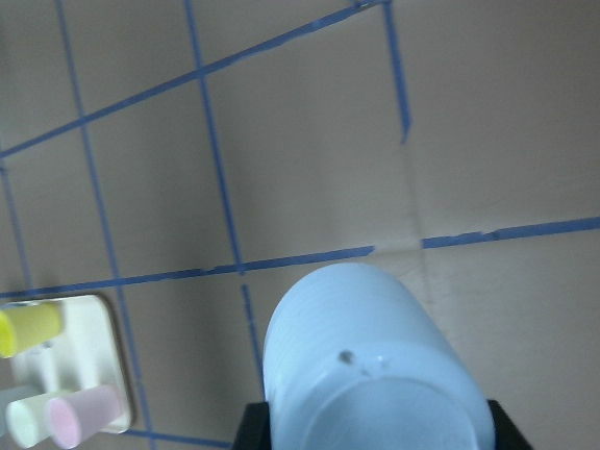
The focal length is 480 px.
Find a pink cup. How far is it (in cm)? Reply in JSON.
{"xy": [77, 416], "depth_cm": 67.2}
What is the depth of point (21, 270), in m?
0.85
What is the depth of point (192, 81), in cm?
61.1
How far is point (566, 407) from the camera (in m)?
0.46
